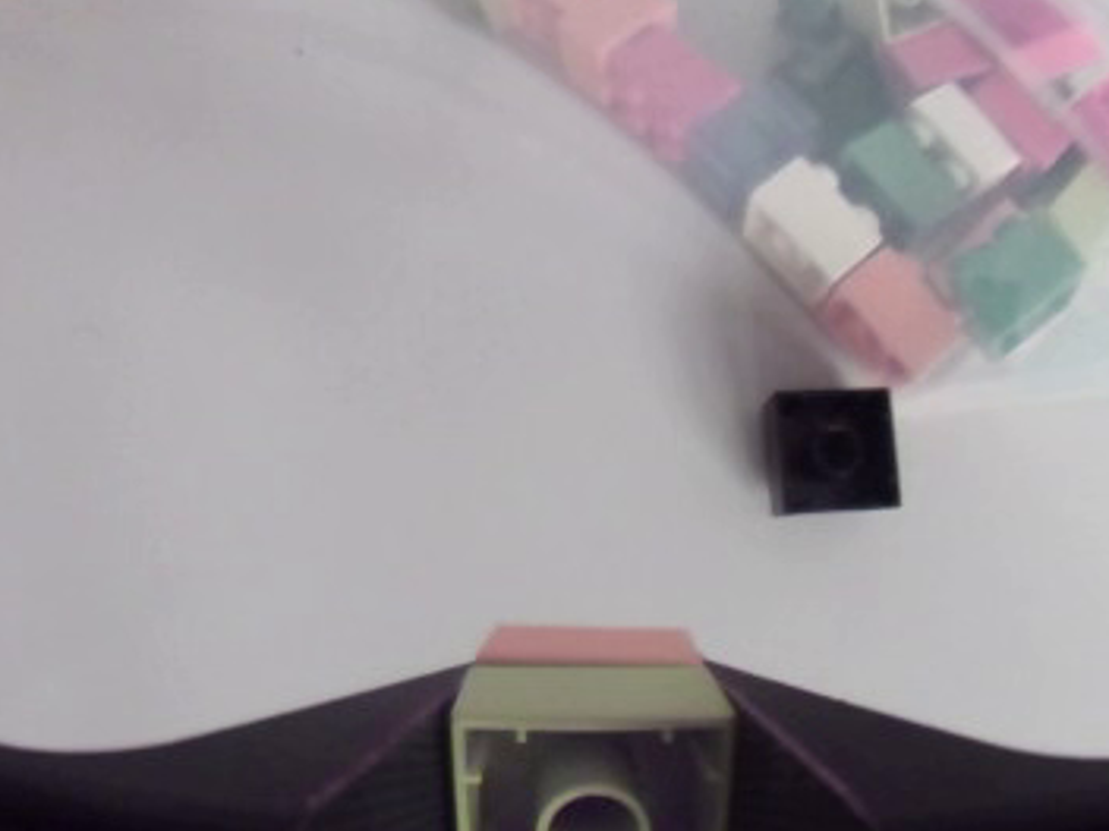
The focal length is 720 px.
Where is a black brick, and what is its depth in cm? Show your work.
Position in the image: (833, 451)
Edge pixels: (827, 391), (836, 510)
Size in the image = sqrt((836 - 827)**2 + (510 - 391)**2) = 119 px
True size ~ 3.1 cm
Distance = focal length * true size / size in the image = 720 * 3.1 / 119 = 18.8 cm
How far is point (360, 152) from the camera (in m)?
0.213
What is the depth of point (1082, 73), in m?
0.162
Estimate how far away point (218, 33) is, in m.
0.224
